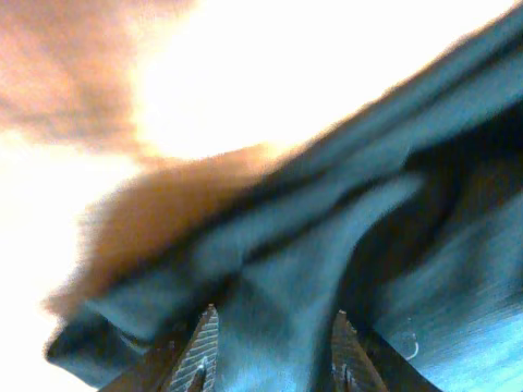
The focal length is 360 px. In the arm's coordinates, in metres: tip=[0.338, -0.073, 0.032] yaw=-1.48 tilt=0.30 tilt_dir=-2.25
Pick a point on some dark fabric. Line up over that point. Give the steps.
Dark fabric: at (375, 239)
Spot straight below the gripper: (251, 224)
Error right in the image ≈ 0.049 m
Error up in the image ≈ -0.014 m
Image right, in the arm's axes = (cos(yaw), sin(yaw)) = (cos(-1.48), sin(-1.48)) = (0.091, -0.996)
Image up, in the arm's axes = (-sin(yaw), cos(yaw)) = (0.996, 0.091)
Move = error right * image right + error up * image up = 0.049 * (0.091, -0.996) + (-0.014) * (0.996, 0.091) = (-0.009, -0.050) m
New position = tip + move = (0.338, -0.073) + (-0.009, -0.050) = (0.329, -0.123) m
Distance to move = sqrt((-0.009)^2 + (-0.050)^2) = 0.051 m
Lined up to begin with (within 0.02 m)? 0.051 >= 0.02, so no
